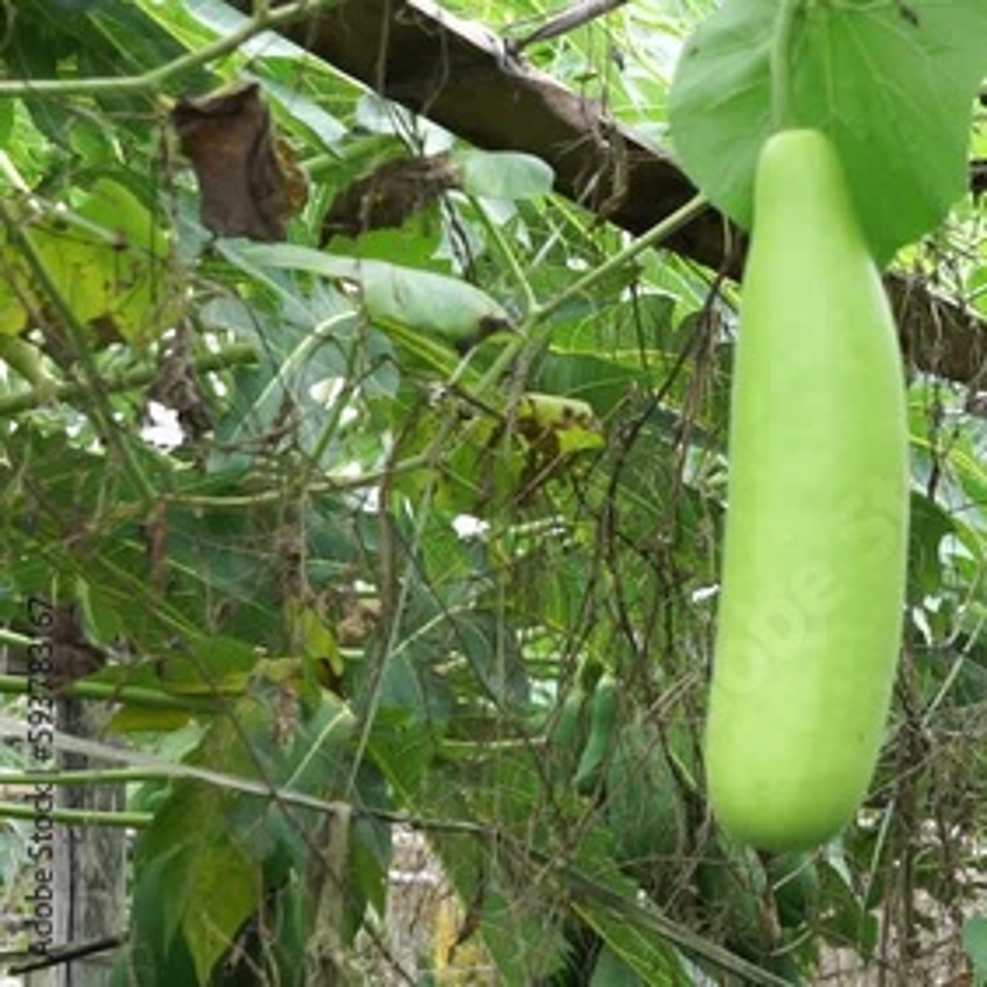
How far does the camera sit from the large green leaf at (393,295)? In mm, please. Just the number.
2178
